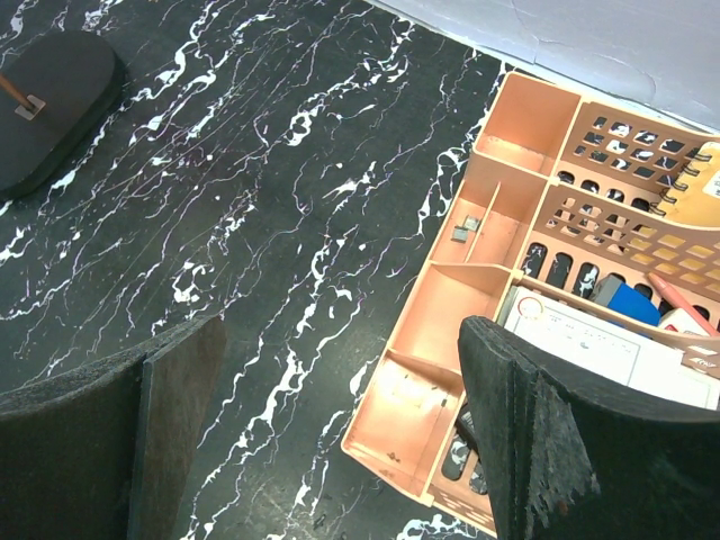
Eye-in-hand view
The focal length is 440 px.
Seen from the camera, of the point at (575, 401) and the point at (78, 116) the further one is the point at (78, 116).
Taking the point at (191, 430) as the reference, the point at (666, 30) is farther away by 26.9 cm.
The estimated distance from the point at (657, 250) to the point at (510, 172) is 13.4 cm.
The picture puts the point at (657, 250) at a depth of 34.8 cm.
From where the picture was taken, the point at (388, 497) is about 35.2 cm away.
